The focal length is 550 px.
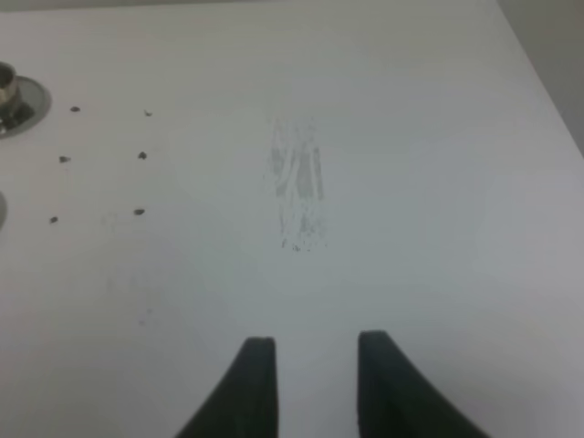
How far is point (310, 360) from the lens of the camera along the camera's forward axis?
37.8cm

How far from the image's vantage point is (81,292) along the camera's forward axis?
1.359 ft

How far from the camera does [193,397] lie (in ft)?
1.188

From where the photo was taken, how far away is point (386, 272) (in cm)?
42.3

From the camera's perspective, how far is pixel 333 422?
0.351m

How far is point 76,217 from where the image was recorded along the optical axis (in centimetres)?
46.0

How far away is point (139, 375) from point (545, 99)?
1.499 feet

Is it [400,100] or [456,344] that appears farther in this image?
[400,100]

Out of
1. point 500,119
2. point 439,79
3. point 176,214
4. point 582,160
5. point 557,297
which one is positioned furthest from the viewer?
point 439,79

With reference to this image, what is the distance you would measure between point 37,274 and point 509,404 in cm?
34.9

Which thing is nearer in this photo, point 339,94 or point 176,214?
point 176,214

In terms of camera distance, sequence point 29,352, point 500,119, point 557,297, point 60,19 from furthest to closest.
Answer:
point 60,19 → point 500,119 → point 557,297 → point 29,352

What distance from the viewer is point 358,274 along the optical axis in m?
0.422

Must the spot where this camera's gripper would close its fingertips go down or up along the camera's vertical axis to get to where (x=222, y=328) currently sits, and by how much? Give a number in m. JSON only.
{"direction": "down", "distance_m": 0.045}

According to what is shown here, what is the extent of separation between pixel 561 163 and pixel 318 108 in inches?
8.99

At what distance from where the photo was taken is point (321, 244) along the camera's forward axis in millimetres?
441

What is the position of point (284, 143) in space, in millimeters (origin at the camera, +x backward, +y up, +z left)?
(-516, 74, 6)

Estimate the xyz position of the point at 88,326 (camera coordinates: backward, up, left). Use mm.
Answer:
(-396, -74, 144)

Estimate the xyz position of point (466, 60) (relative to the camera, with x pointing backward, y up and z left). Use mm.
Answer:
(-594, 174, -189)

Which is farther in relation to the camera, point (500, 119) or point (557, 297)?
point (500, 119)

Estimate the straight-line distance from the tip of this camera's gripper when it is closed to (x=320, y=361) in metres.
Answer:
0.266

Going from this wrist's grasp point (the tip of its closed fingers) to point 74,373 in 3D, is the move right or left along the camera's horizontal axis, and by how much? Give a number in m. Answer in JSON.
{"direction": "left", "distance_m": 0.043}

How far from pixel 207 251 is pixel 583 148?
355 millimetres

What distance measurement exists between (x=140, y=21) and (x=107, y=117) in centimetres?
17.1

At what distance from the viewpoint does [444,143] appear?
513 mm

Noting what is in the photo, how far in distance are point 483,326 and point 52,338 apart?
0.304 meters

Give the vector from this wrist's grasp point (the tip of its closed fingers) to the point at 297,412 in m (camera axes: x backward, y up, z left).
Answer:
(-0.235, -0.091, 0.000)
